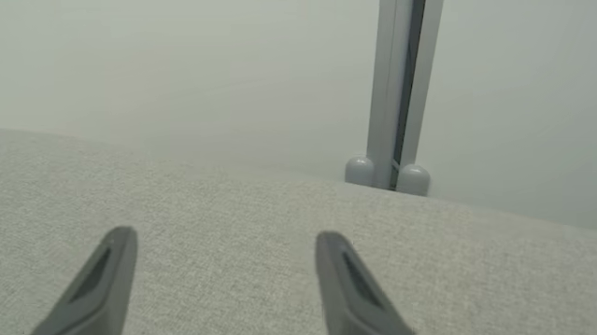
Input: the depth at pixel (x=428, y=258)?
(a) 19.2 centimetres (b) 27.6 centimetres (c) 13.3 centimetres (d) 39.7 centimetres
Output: b
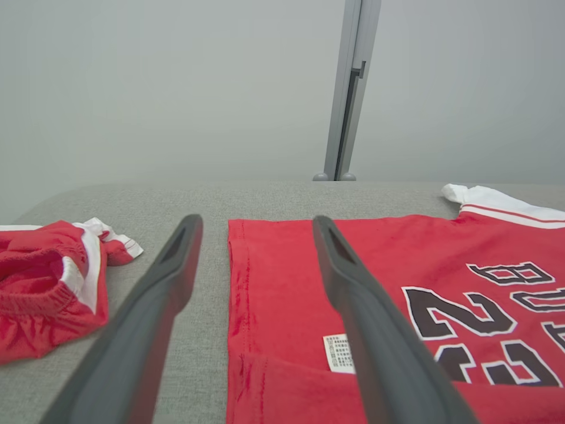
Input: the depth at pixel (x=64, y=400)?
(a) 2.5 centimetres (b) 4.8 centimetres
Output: b
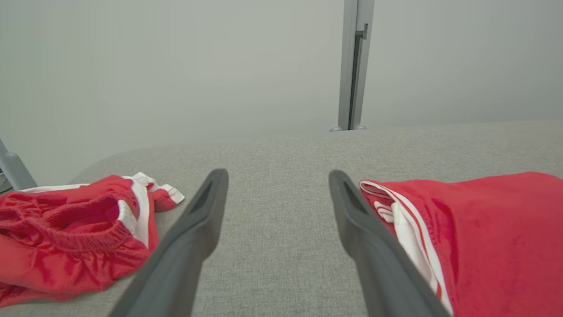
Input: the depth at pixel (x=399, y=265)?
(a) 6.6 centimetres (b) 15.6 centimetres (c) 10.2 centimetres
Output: a
